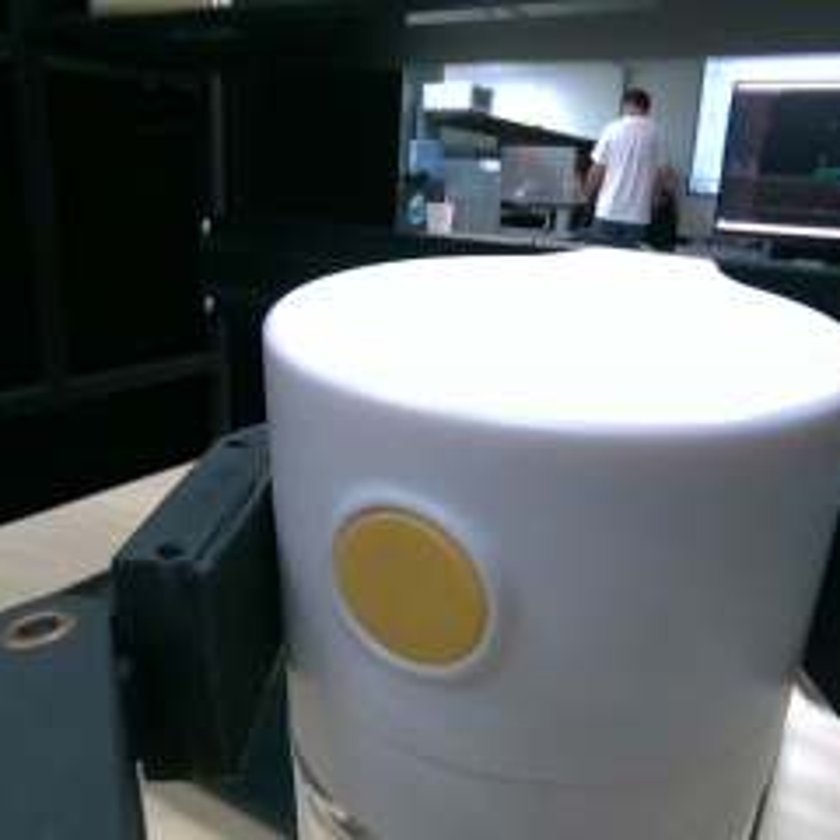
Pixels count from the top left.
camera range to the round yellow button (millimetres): 60
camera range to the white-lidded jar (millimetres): 55
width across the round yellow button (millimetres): 14
